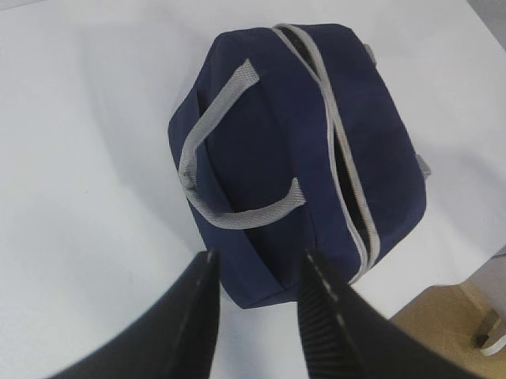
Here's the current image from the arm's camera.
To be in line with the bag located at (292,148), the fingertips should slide 1 inch to the right.
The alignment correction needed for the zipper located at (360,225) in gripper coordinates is 3 inches to the right and 3 inches down.
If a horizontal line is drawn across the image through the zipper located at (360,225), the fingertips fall below it.
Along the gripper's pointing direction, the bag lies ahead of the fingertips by 7 inches.
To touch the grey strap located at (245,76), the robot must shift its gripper 0 inches to the left, 1 inch up and 8 inches forward.
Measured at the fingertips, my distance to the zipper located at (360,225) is 8 inches.
